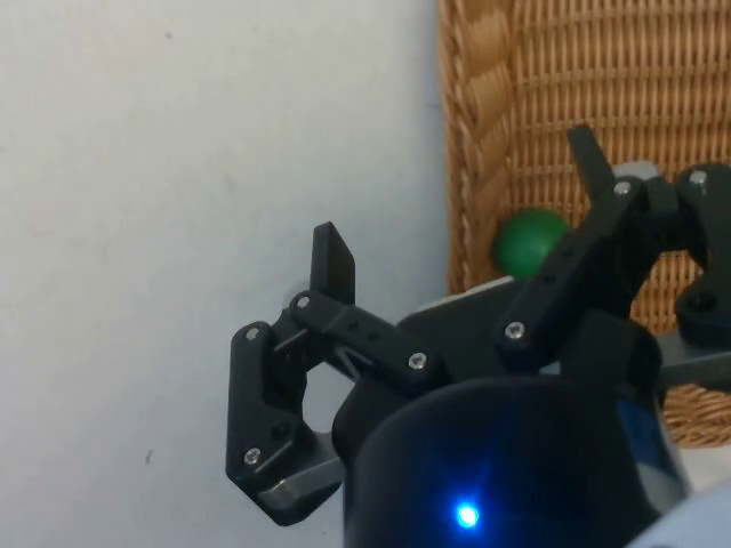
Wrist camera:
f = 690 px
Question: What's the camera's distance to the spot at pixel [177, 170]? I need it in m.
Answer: The spot at pixel [177, 170] sits about 0.412 m away.

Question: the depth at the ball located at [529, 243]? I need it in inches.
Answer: Approximately 14.8 in.

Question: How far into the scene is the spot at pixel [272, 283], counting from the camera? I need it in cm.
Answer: Around 44.7 cm.

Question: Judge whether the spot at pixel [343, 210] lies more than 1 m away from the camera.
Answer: nope

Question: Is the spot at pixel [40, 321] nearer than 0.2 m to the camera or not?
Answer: nope

